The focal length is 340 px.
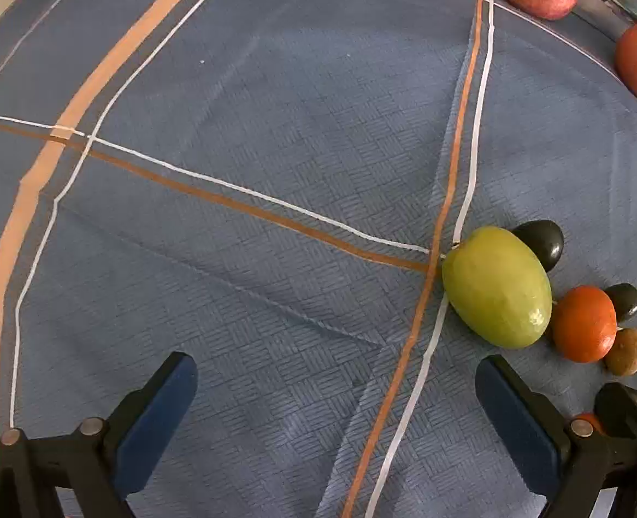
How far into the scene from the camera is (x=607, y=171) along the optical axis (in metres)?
0.144

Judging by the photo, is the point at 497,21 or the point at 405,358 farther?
the point at 497,21

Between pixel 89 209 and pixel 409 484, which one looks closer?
pixel 409 484

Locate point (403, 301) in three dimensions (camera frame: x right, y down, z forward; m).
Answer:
(0.034, 0.017, 0.130)

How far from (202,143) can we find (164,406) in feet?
0.380

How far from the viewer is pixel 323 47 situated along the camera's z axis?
0.158 metres

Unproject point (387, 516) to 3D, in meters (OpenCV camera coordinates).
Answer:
(0.028, 0.108, 0.109)

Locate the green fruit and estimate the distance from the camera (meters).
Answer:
(497, 286), 0.101 meters

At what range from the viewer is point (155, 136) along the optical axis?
146mm

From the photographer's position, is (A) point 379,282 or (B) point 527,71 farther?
(B) point 527,71

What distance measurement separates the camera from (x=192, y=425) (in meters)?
0.118

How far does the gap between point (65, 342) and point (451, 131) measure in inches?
8.42

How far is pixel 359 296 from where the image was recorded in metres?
0.130

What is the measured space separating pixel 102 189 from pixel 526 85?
0.244m

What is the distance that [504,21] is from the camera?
0.555ft

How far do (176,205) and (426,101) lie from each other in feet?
0.431

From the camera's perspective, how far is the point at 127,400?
0.073 meters

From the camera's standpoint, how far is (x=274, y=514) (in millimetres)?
109
